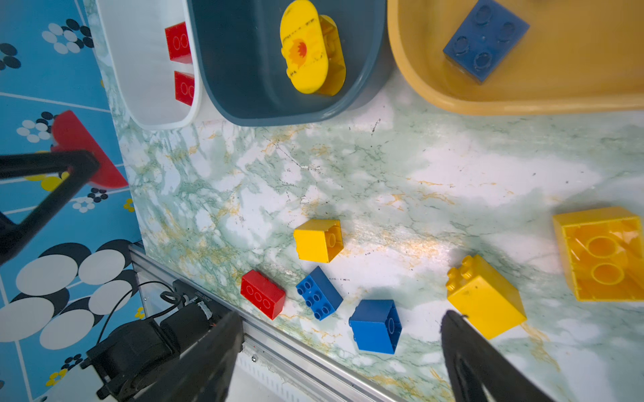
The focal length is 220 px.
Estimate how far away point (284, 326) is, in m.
0.334
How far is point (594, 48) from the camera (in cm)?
12.6
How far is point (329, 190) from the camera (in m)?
0.239
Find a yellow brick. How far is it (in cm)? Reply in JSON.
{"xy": [318, 235], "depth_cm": 22.0}
